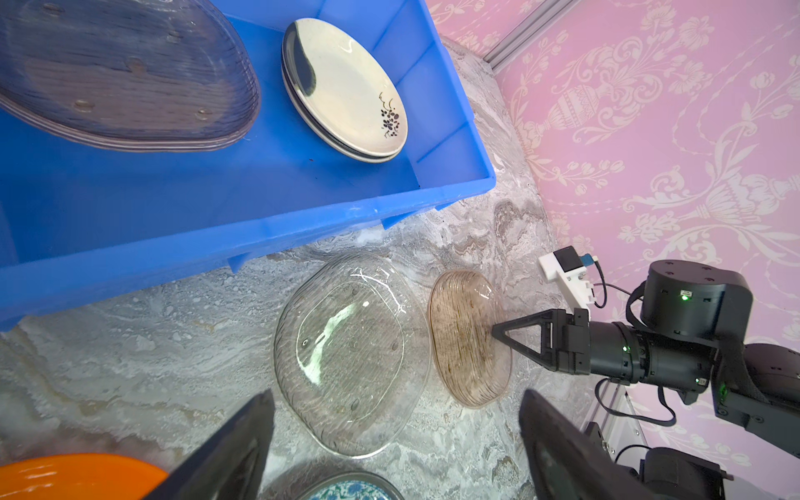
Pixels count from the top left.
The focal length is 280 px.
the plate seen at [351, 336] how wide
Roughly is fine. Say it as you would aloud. One hundred fifty-five millimetres.
